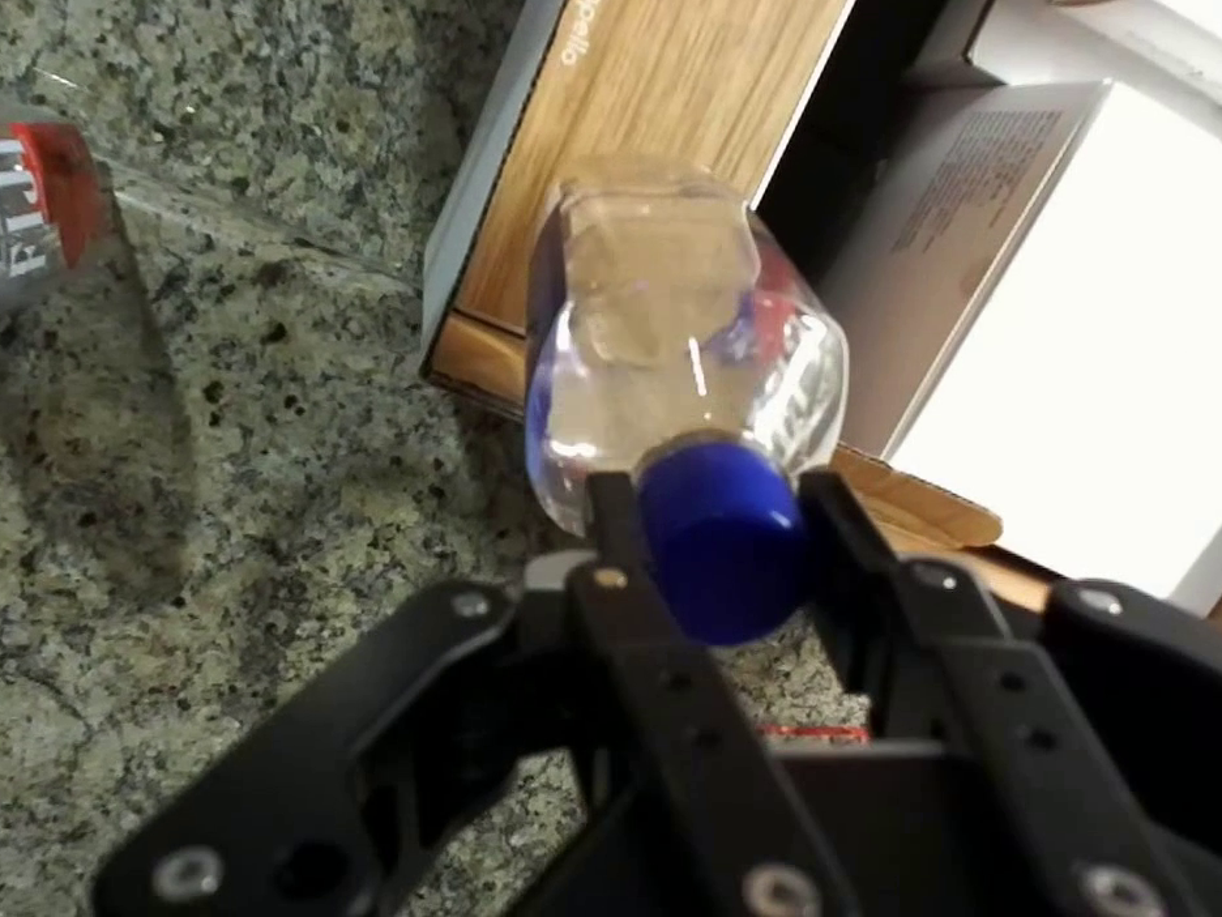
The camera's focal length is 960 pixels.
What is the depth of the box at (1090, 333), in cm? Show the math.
Actual span ~ 13.2 cm
Opposite edges: (982, 504), (1215, 138)
Span in pixels = sqrt((1215 - 982)**2 + (504 - 138)**2) = 434 px
Distance = focal length * actual span / span in pixels = 960 * 13.2 / 434 = 29.2 cm
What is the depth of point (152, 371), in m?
0.379
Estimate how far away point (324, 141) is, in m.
0.469
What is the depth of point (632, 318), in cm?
18.8
